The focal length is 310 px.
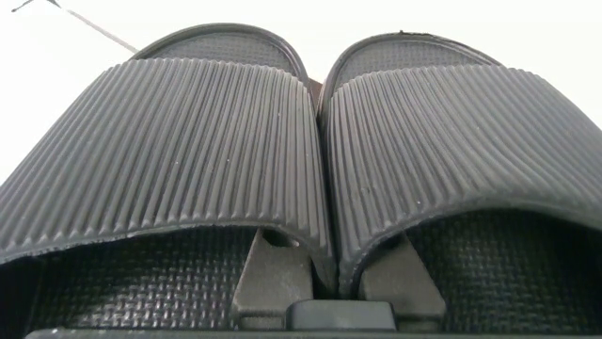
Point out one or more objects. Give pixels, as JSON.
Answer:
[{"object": "ribbed straps", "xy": [188, 141]}]

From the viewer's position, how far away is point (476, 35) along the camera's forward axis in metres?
0.371

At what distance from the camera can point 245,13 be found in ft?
1.377

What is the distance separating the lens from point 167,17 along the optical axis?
430mm
